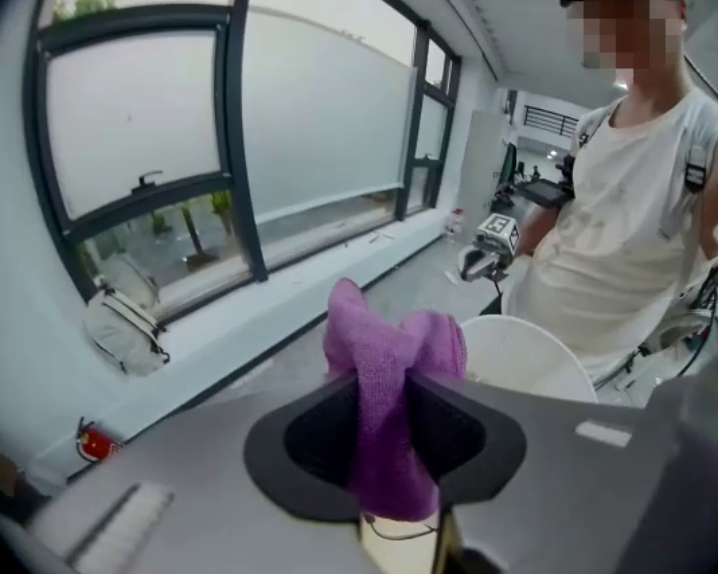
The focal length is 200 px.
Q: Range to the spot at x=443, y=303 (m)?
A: 1.75 meters
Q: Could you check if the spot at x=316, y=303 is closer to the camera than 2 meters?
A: yes
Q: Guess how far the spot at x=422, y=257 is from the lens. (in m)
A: 2.33 meters
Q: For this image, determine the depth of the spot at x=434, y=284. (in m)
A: 1.95 meters
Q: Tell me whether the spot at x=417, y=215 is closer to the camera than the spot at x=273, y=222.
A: no
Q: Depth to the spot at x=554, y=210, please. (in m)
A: 0.37 meters
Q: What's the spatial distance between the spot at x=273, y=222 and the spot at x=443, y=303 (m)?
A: 1.54 meters
